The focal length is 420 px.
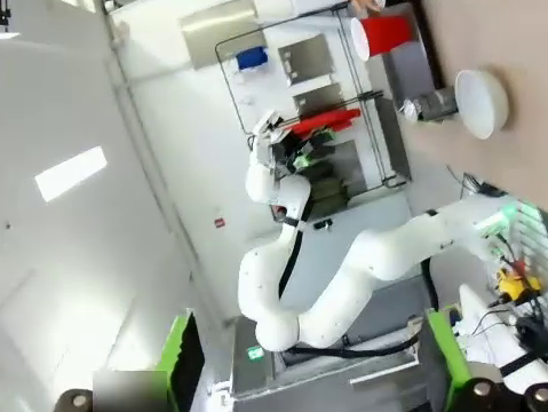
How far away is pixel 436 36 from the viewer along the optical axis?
2.245ft

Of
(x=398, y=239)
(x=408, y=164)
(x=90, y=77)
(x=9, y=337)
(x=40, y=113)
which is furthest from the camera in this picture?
(x=408, y=164)

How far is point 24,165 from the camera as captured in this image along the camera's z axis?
2244mm

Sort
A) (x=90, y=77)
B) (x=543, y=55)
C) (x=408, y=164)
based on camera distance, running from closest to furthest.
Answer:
(x=543, y=55), (x=90, y=77), (x=408, y=164)

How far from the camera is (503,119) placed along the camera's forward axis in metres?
0.539

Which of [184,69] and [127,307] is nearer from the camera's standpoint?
[127,307]

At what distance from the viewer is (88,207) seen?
112.46 inches

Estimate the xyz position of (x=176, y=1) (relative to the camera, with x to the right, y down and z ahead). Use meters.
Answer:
(-1.114, -2.266, 4.176)

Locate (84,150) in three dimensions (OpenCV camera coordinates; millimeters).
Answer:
(-1526, -441, 3080)

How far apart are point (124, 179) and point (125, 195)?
179 mm

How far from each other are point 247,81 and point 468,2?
12.986 ft

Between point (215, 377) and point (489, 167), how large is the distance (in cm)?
384.1

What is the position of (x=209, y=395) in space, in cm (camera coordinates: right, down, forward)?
(-61.8, 175.7, 357.4)

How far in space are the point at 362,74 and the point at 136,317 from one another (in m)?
3.362

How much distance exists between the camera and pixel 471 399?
84 millimetres

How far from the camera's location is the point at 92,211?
2878 millimetres

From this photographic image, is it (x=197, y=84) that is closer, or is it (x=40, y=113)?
(x=40, y=113)

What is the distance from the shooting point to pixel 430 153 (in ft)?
3.154

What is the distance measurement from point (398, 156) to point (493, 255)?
12.791 feet

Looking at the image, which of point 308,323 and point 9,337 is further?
point 9,337

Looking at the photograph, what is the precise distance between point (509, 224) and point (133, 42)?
440.8 centimetres

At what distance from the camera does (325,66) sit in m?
4.365

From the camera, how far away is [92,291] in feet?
8.132
